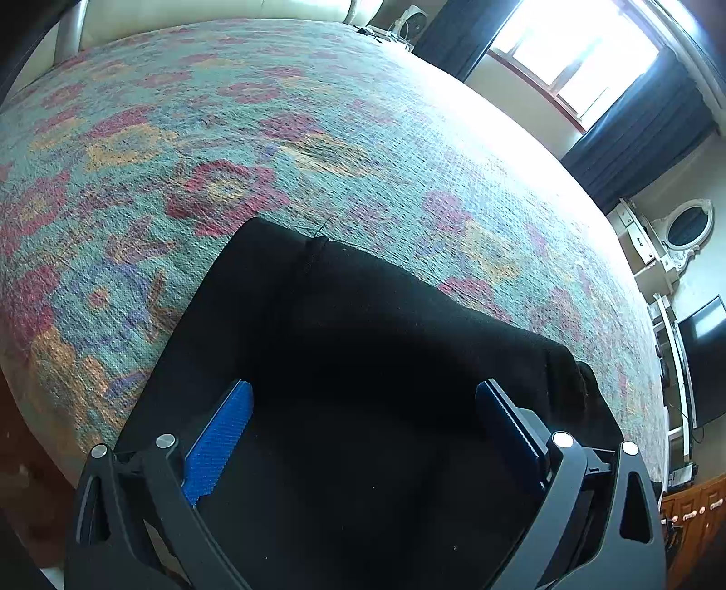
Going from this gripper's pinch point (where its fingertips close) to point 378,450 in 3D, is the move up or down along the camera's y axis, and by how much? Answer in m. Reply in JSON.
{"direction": "down", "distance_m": 0.029}

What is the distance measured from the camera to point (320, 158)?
7.63 inches

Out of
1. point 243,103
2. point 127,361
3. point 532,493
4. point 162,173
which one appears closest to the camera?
point 532,493

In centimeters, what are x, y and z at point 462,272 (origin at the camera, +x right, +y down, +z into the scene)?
(7.5, -2.4, 19.6)

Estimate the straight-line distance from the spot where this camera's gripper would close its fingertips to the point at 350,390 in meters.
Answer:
0.014

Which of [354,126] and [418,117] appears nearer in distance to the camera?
[354,126]

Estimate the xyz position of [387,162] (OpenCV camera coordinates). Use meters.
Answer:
(0.023, -0.129, 0.229)

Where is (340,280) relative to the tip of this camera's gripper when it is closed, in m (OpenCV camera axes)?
(-0.010, -0.047, 0.003)

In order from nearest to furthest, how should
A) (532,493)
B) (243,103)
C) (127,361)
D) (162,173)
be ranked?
1. (532,493)
2. (127,361)
3. (162,173)
4. (243,103)

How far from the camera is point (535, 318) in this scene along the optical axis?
0.214 metres

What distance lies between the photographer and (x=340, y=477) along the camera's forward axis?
3.95 inches

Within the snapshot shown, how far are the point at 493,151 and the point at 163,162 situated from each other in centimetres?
51.3

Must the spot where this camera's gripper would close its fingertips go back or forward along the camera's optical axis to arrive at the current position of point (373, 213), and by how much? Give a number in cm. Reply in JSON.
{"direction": "forward", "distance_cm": 5.5}

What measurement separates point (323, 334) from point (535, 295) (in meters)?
0.216

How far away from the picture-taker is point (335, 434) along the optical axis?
0.108m

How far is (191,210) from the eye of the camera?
0.129 meters

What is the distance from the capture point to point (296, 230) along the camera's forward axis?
152 mm

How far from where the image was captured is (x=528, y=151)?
2.074 feet

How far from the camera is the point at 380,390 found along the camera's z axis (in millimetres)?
122

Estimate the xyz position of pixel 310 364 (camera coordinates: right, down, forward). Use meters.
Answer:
(-0.022, 0.025, 0.116)

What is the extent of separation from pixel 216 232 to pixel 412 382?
12.6cm

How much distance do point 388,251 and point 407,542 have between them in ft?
0.540

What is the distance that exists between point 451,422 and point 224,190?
18.2 cm

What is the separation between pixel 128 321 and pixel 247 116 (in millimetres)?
199

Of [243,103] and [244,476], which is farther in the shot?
[243,103]

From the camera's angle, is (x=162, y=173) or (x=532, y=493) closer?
(x=532, y=493)

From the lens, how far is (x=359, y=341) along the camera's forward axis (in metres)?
0.124
